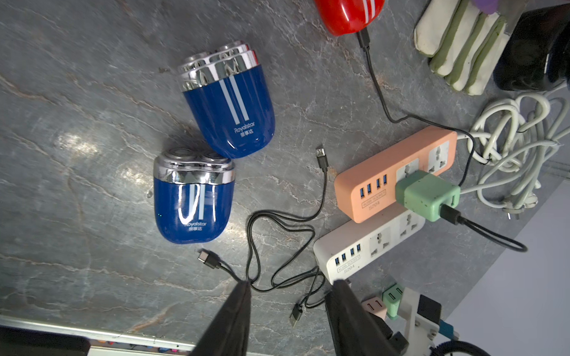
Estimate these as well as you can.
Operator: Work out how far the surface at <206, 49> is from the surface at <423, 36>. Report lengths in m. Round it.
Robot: 0.21 metres.
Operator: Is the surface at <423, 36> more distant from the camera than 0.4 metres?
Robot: Nope.
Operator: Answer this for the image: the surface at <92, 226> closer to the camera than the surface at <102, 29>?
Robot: Nope.
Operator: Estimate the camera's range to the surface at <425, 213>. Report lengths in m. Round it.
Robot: 0.21 metres.
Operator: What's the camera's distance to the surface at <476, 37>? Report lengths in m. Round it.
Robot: 0.23 metres.
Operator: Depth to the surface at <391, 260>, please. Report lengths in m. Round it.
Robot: 0.35 metres.
